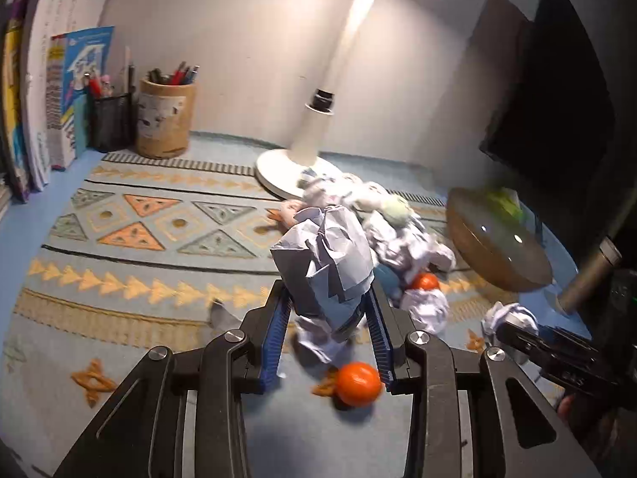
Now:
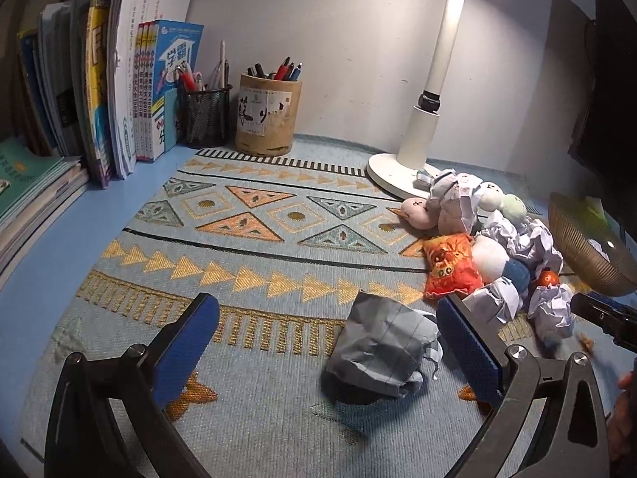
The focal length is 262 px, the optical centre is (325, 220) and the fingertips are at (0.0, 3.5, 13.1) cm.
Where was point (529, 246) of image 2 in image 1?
[398, 253]
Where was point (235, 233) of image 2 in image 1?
[127, 243]
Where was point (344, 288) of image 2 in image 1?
[212, 293]
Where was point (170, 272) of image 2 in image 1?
[78, 284]
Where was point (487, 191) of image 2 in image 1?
[367, 193]
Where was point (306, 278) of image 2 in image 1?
[181, 285]
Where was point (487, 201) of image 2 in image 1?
[366, 203]
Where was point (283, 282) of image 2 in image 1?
[162, 289]
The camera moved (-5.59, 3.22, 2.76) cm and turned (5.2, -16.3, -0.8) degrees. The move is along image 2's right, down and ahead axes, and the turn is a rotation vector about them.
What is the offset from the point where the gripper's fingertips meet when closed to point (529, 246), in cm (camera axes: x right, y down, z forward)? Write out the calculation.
Match in image 1: (398, 253)
Lens distortion: too large to triangulate
Depth by eye ≈ 20.1 cm
Right of the camera ≈ 20.4 cm
Down from the camera ≈ 2.6 cm
Offset = (right, down, depth) − fingertips = (20.4, 2.6, 20.1) − (0.0, 3.5, 13.1) = (20.4, -0.9, 7.0) cm
If I closed now, would that point be between the fingertips? no
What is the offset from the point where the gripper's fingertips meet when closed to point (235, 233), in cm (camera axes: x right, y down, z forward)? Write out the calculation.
Match in image 1: (127, 243)
Lens distortion: too large to triangulate
Depth by eye ≈ 23.3 cm
Right of the camera ≈ -8.4 cm
Down from the camera ≈ 1.2 cm
Offset = (right, down, depth) − fingertips = (-8.4, 1.2, 23.3) − (0.0, 3.5, 13.1) = (-8.4, -2.3, 10.2) cm
If I closed now, would that point be between the fingertips? no
